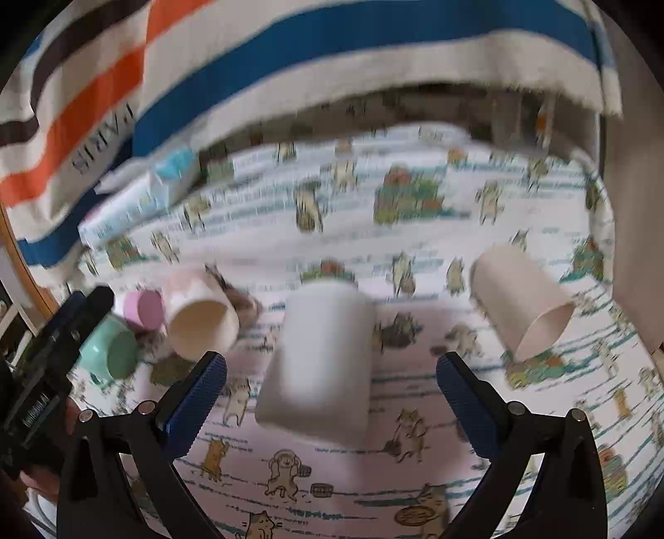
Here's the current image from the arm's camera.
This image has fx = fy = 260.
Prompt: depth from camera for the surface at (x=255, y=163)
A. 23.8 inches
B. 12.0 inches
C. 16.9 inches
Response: B.

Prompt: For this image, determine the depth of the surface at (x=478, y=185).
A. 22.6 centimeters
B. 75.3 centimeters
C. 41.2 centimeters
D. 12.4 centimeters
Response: A.

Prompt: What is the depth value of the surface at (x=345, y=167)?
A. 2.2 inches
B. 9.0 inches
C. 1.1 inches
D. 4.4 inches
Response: B.

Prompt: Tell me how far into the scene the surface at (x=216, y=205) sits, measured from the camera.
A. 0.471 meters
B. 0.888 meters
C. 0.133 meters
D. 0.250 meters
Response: D.

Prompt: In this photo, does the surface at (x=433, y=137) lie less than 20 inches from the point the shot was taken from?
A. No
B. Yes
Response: B.

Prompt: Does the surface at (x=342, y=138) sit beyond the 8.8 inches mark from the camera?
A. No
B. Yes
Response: B.

